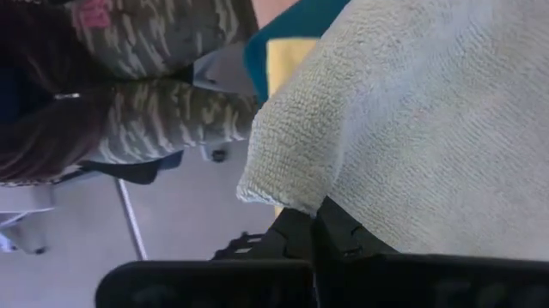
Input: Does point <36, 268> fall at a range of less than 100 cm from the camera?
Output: no
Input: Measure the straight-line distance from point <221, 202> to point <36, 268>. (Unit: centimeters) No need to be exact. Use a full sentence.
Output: The distance of point <221, 202> from point <36, 268> is about 158 cm.
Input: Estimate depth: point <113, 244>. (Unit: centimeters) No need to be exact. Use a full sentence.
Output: Seen from the camera, point <113, 244> lies at a depth of 147 cm.
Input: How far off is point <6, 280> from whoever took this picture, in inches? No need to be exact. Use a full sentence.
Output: The z-distance from the camera to point <6, 280> is 78 in.
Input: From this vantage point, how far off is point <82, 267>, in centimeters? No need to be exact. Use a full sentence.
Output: From where the picture was taken, point <82, 267> is about 162 cm away.
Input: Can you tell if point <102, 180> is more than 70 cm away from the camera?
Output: yes
